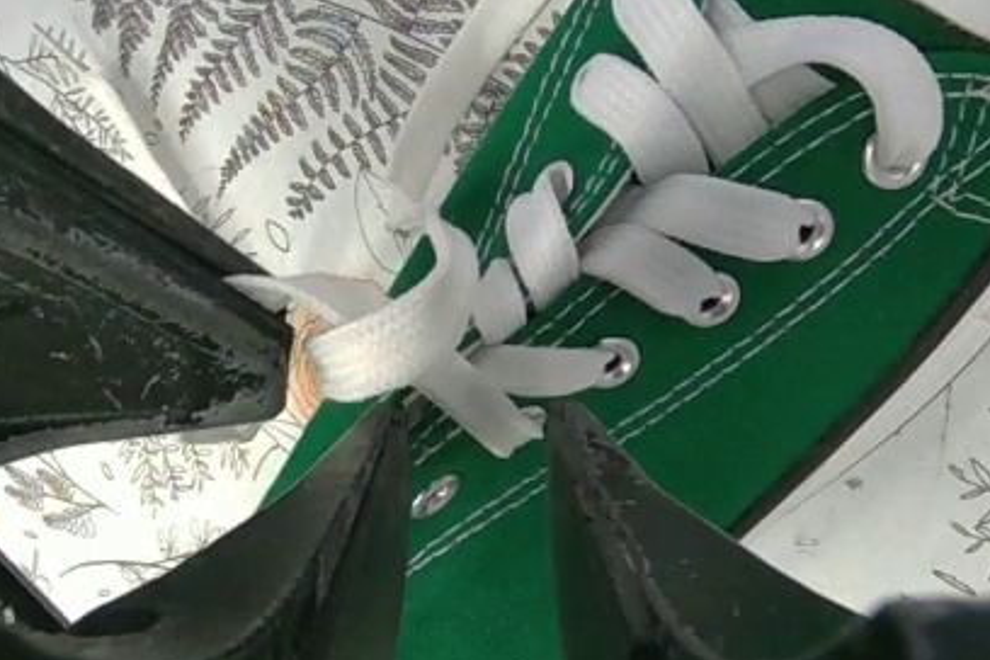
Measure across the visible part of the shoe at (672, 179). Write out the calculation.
Real span ≈ 11.6 cm
Edges: (473, 18), (935, 392)
Apparent span = √((935 - 473)² + (392 - 18)²) = 594 px
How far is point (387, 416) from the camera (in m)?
0.139
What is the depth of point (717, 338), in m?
0.165
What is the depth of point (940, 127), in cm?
15.0
